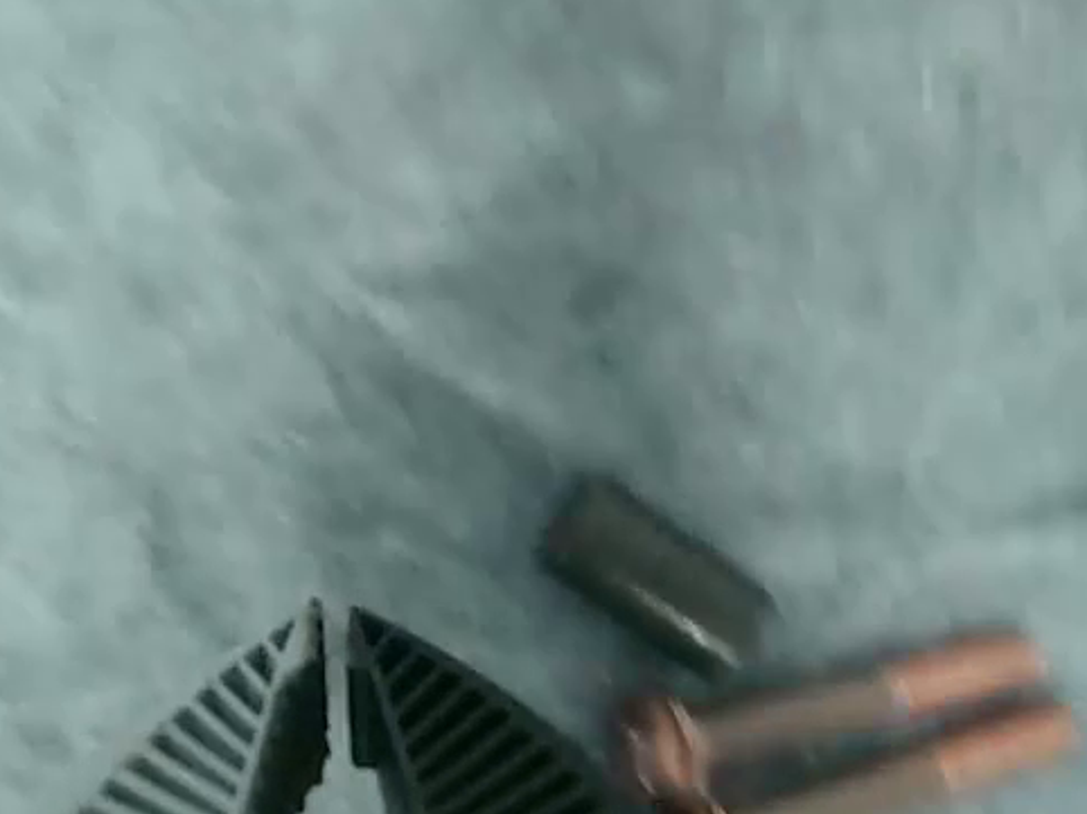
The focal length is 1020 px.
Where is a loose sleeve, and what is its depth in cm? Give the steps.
Pixel: (655, 573)
Opposite edges: (554, 506), (759, 650)
Span in pixels = √((759 - 554)² + (650 - 506)²) = 251 px
True span ≈ 4.0 cm
Depth = focal length × true span / span in pixels = 1020 × 4.0 / 251 = 16.3 cm
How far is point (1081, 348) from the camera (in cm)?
17.3
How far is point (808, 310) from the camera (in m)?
0.168
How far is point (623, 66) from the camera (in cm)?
16.1
